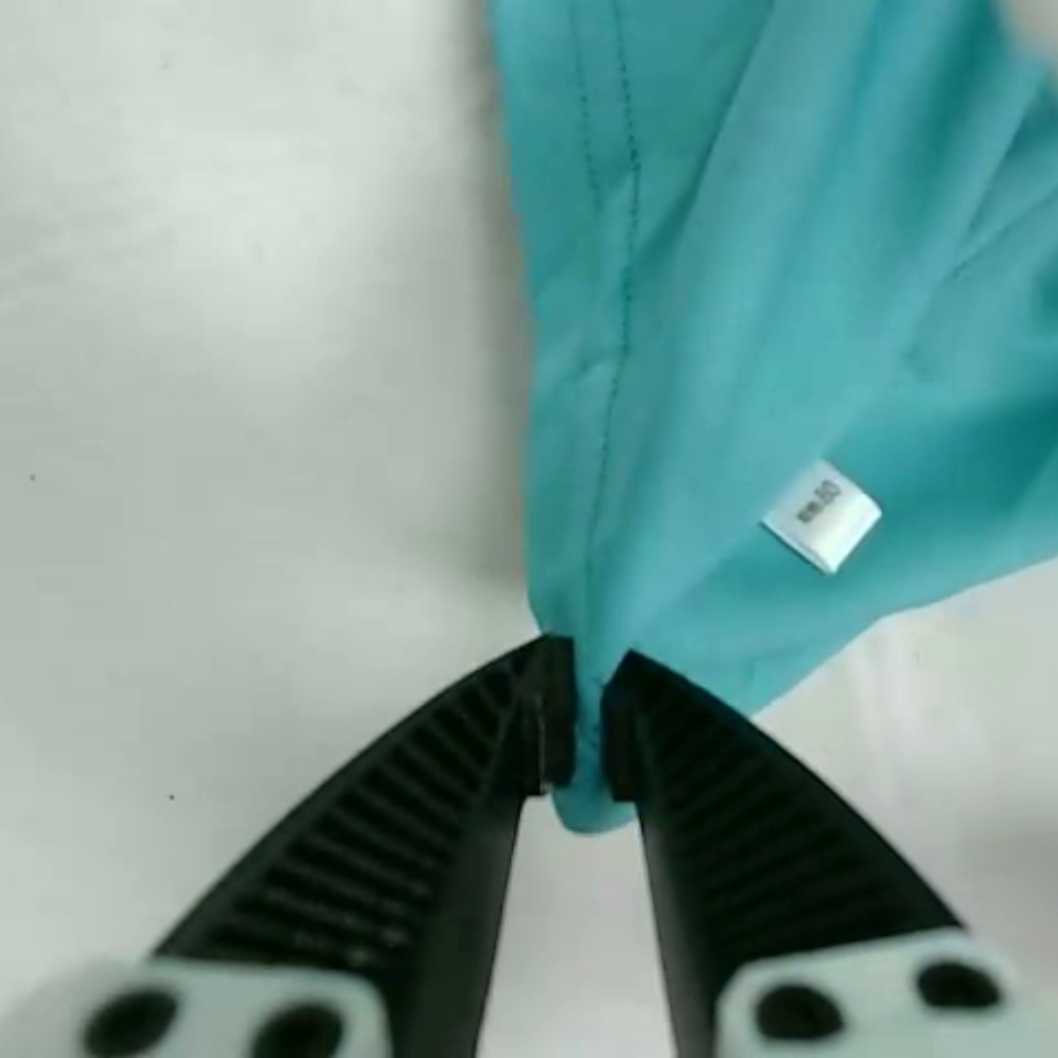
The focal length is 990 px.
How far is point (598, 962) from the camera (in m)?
0.23
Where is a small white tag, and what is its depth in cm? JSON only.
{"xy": [823, 512], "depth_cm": 17.0}
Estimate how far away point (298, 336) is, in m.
0.19
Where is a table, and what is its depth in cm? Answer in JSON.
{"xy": [197, 331], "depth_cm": 19.4}
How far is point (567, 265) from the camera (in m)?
0.17
